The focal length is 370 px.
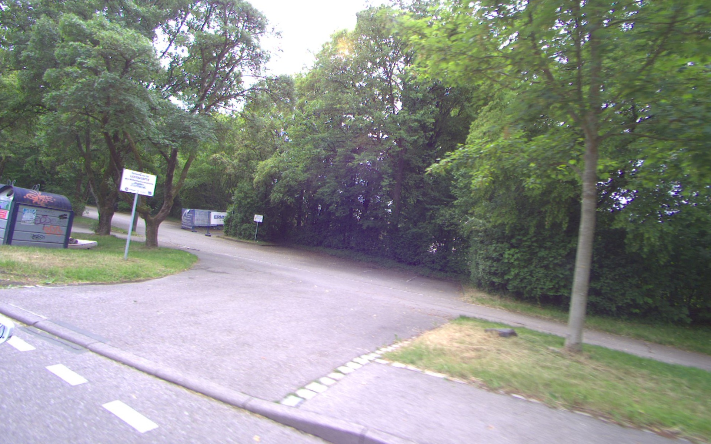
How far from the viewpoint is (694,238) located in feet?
36.2

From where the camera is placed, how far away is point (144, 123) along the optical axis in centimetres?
896

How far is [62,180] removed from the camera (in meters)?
28.2

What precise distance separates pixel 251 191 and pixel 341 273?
15.2 m

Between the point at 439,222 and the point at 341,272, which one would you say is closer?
the point at 341,272

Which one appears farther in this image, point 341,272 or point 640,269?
point 341,272

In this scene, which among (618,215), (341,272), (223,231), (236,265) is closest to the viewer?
(618,215)

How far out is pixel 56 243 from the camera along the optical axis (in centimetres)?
1047

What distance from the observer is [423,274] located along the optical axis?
21.1m

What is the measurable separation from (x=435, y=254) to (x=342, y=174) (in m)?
8.06

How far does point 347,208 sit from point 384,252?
12.7ft

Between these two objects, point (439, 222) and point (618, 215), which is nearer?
point (618, 215)

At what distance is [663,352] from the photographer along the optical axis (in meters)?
7.93

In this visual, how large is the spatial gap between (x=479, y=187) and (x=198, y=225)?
33.5 m

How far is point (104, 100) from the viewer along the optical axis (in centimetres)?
808

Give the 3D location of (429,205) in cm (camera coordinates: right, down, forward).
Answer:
(481, -171, 2415)

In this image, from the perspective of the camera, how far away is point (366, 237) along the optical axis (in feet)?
84.1

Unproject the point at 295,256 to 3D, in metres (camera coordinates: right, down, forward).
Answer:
(-3.73, 1.47, 22.19)

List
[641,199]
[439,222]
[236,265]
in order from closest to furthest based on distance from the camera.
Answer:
[641,199] → [236,265] → [439,222]

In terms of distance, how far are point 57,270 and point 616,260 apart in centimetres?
1436

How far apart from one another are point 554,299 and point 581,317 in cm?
781

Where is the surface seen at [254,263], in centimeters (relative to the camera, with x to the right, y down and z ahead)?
(-420, 125, 1491)

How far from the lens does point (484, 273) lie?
13890 mm
